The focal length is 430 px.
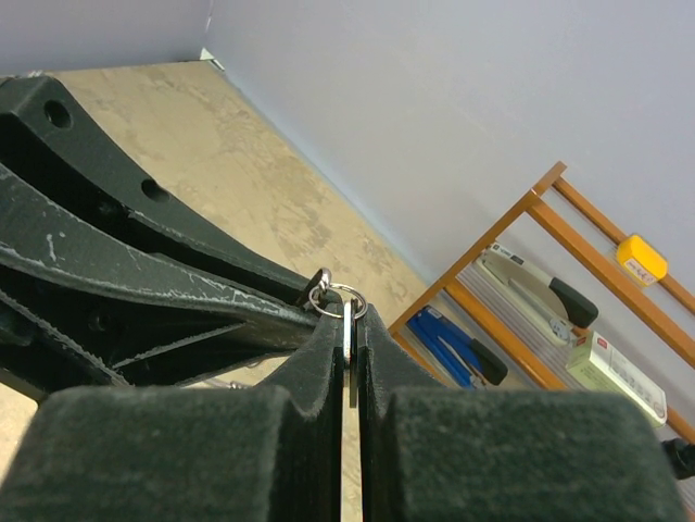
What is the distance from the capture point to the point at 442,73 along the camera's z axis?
604 mm

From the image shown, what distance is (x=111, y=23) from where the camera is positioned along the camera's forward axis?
67.5 cm

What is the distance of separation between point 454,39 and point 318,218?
1.062 ft

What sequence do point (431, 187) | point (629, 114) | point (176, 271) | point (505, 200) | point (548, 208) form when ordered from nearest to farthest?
point (176, 271)
point (548, 208)
point (629, 114)
point (505, 200)
point (431, 187)

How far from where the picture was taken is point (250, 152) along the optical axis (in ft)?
2.340

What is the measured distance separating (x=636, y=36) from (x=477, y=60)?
0.182 meters

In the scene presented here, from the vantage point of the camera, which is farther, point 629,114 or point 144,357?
point 629,114

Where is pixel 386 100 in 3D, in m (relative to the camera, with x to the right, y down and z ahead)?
(0.049, -0.261, 0.670)

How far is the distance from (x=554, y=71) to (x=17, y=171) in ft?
1.879

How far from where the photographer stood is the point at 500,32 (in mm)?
542

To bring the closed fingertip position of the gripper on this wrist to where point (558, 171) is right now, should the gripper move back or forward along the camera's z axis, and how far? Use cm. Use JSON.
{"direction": "forward", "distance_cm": 28.0}

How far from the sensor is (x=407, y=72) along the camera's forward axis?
0.633m

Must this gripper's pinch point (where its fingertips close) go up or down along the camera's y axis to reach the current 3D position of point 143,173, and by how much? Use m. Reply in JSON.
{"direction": "up", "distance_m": 0.046}

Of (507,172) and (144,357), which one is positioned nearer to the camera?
(144,357)

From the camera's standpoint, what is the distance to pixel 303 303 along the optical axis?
0.153 meters

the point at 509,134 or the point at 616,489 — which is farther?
the point at 509,134

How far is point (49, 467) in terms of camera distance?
3.1cm

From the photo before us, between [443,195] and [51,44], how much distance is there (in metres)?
0.635

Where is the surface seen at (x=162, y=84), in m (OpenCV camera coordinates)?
(-0.326, -0.309, 0.716)

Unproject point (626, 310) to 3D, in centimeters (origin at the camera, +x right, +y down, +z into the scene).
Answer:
(36.8, 5.9, 57.3)

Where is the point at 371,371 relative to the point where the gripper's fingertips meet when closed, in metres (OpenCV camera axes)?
(0.005, 0.006, -0.062)

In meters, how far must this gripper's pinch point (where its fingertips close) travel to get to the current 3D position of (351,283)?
0.493

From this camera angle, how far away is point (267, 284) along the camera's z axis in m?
0.149

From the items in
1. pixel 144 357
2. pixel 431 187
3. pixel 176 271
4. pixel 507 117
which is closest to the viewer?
pixel 176 271

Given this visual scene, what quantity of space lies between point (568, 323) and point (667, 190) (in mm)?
196

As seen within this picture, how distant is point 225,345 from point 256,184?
0.552m

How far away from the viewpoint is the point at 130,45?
2.385 ft
